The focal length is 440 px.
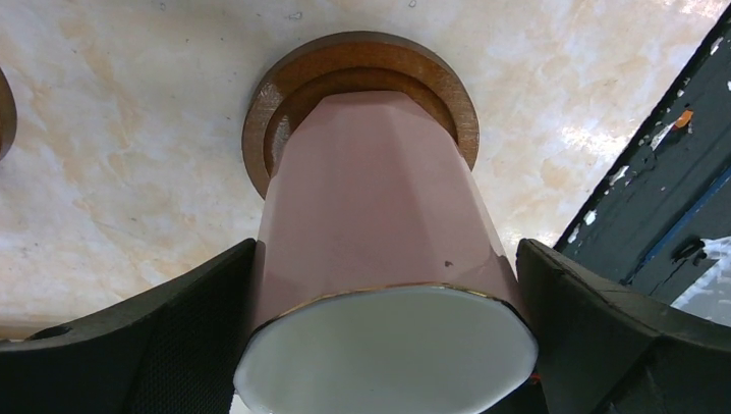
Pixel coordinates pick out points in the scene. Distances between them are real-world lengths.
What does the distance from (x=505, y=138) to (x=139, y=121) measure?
17.1cm

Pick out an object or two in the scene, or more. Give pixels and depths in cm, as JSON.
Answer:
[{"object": "dark brown coaster", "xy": [357, 55], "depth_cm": 17.4}, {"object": "table", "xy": [102, 152], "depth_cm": 20.9}, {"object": "pink cup", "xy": [378, 194], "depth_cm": 12.0}]

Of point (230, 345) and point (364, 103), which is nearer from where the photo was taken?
point (230, 345)

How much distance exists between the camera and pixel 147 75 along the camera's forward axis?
18.6 cm

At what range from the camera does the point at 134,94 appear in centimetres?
19.1

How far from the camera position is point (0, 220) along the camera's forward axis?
0.764 feet

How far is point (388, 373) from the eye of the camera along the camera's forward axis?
0.378 ft

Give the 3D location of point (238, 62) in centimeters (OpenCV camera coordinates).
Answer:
(-5.3, -6.0, 18.4)

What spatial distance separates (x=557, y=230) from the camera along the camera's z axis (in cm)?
26.3

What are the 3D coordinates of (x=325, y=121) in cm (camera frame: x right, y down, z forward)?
(-1.5, -3.1, 16.1)

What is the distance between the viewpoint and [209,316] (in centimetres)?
10.7

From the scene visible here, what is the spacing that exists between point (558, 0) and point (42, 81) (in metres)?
0.215

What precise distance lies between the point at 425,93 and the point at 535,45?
53 millimetres

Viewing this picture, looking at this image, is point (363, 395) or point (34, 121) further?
point (34, 121)

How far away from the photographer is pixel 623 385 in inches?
3.22

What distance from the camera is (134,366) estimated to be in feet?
0.252

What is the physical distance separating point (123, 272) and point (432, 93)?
207 mm

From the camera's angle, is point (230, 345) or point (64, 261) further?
point (64, 261)
